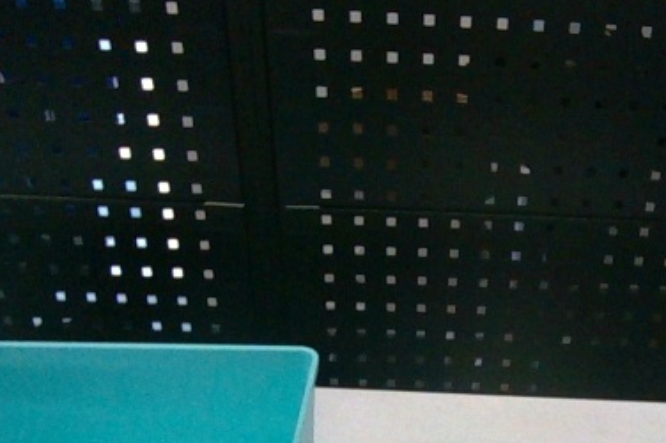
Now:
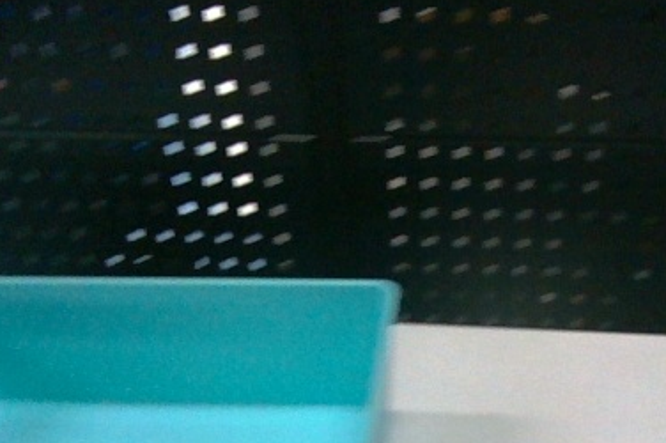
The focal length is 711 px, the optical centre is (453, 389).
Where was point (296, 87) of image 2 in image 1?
[226, 157]
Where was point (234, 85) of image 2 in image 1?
[163, 153]
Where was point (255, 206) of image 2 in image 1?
[182, 271]
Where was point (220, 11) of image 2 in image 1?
[153, 82]
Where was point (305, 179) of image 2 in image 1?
[233, 246]
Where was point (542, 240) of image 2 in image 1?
[469, 306]
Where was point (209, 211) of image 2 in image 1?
[134, 276]
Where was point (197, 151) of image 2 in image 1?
[123, 216]
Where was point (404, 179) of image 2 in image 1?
[332, 247]
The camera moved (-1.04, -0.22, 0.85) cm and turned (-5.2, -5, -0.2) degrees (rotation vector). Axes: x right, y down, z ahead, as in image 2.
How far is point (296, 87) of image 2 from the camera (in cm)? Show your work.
In image 1: (226, 157)
Lens distortion: small
Corrected for the turn = (226, 157) rotated by (5.2, 5, 0.2) degrees = (287, 89)
Parallax in x = 287 - 296 = -9 px, too small to triangulate
Depth by eye ≈ 75.6 cm
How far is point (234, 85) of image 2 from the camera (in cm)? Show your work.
In image 1: (163, 153)
Lens distortion: small
Corrected for the turn = (163, 153) rotated by (5.2, 5, 0.2) degrees = (225, 87)
Parallax in x = 225 - 234 = -9 px, too small to triangulate
Depth by eye ≈ 76.0 cm
